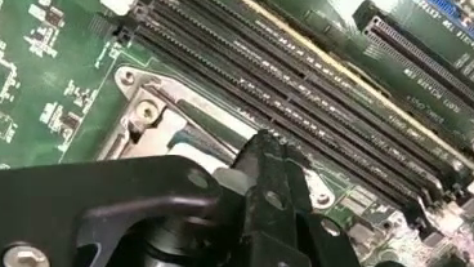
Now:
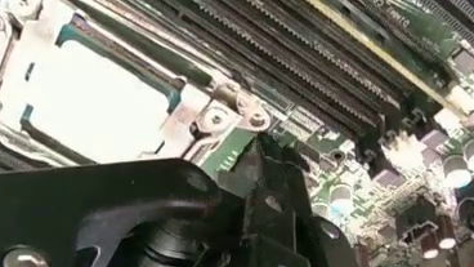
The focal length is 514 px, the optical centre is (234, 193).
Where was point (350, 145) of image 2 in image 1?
[398, 215]
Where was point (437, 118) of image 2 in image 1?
[470, 189]
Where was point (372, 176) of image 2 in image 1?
[423, 238]
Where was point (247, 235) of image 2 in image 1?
on the gripper
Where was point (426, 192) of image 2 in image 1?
[458, 251]
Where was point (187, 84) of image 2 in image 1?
hidden
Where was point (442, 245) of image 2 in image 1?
out of view
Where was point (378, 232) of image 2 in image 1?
out of view
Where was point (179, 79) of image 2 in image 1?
hidden
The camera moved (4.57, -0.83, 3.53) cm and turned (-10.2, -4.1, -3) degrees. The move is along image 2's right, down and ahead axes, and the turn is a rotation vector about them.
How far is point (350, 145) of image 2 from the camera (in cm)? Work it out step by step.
In image 1: (398, 215)
Lens distortion: small
Corrected for the turn = (398, 215) rotated by (10.2, 4.1, 3) degrees = (442, 132)
Disparity in x = 442 - 350 = 92 px
Pixels from centre = 442 - 234 = 208 px
Depth = (focal length * move right - pixels from centre * move ahead) / disparity = (514 * 4.57 - 208 * 3.53) / 92 = (2348.98 - 734.24) / 92 = 1614.74 / 92 = 17.6 cm
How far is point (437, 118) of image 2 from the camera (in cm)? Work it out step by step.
In image 1: (470, 189)
Lens distortion: small
Corrected for the turn = (470, 189) rotated by (10.2, 4.1, 3) degrees = (523, 109)
Disparity in x = 523 - 437 = 86 px
Pixels from centre = 523 - 234 = 289 px
Depth = (focal length * move right - pixels from centre * move ahead) / disparity = (514 * 4.57 - 289 * 3.53) / 86 = (2348.98 - 1020.17) / 86 = 1328.81 / 86 = 15.5 cm
